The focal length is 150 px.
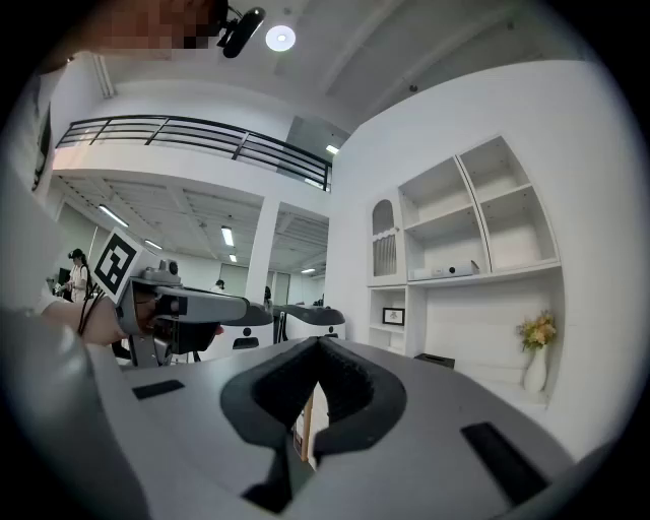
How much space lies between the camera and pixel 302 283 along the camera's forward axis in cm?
691.4

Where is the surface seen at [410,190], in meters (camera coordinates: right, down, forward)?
(0.595, -0.475, 0.907)

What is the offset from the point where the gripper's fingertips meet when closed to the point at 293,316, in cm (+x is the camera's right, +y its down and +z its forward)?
(-23.6, 39.9, 107.6)

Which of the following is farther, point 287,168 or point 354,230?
point 287,168

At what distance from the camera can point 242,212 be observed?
2579 mm

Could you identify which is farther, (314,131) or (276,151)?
(314,131)

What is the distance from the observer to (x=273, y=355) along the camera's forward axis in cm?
7.6

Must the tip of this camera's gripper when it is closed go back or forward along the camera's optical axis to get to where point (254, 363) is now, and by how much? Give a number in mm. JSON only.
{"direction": "back", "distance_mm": 40}

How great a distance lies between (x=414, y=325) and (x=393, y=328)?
0.473 ft

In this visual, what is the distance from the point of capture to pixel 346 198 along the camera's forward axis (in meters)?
1.935

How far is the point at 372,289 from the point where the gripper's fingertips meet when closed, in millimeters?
948

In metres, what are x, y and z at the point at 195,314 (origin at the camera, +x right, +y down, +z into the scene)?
(-0.131, 0.055, 0.126)

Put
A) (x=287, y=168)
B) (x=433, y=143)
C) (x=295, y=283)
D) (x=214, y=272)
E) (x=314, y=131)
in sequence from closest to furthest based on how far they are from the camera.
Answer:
1. (x=433, y=143)
2. (x=287, y=168)
3. (x=314, y=131)
4. (x=214, y=272)
5. (x=295, y=283)

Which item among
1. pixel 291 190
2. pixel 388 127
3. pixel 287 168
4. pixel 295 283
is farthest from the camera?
pixel 295 283

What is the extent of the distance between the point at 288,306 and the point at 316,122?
4.045m

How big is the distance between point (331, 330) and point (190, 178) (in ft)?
7.618

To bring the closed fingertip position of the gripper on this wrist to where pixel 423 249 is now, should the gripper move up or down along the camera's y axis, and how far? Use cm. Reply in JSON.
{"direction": "up", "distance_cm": 12.7}

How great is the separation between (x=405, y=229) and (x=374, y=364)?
0.910m

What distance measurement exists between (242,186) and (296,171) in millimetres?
1099

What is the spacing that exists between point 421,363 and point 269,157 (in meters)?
3.001

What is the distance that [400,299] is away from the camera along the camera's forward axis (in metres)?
1.013

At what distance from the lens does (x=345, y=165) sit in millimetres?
2127

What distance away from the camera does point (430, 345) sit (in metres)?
0.751

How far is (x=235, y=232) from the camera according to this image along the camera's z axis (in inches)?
133.83

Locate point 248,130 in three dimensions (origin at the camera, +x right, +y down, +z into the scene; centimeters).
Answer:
(-129.6, -225.0, 202.8)

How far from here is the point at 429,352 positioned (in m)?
0.742

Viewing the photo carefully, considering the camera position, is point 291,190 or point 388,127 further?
point 291,190
